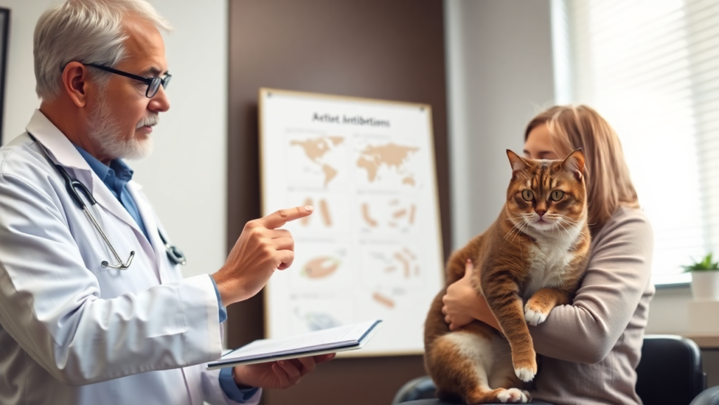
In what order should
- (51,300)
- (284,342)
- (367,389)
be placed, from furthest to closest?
(367,389) → (284,342) → (51,300)

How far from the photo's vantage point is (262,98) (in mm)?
2809

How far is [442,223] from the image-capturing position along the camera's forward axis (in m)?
3.18

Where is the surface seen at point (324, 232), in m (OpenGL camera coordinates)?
(-0.16, -0.14, -2.82)

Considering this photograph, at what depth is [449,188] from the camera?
324 centimetres

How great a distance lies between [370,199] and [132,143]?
5.20ft

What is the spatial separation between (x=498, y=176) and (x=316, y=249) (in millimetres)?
996

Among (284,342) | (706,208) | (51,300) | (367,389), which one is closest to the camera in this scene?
(51,300)

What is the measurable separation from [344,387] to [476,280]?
1.47m

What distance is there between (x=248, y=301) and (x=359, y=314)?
1.66 ft

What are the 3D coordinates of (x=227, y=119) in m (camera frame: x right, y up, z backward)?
(-0.61, 0.38, -2.82)

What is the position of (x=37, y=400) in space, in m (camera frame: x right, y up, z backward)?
(-0.62, -0.38, -1.18)

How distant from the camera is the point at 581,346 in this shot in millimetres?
1299

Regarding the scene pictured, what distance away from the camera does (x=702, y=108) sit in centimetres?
224

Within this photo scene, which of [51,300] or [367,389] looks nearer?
[51,300]

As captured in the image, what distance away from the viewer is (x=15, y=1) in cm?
253

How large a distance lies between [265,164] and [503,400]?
5.67ft

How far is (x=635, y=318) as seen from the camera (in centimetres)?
146

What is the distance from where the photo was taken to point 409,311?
9.51 ft

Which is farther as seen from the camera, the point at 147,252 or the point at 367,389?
the point at 367,389

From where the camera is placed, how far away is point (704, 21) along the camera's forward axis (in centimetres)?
224

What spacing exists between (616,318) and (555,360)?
20 cm

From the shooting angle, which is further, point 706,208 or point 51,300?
point 706,208
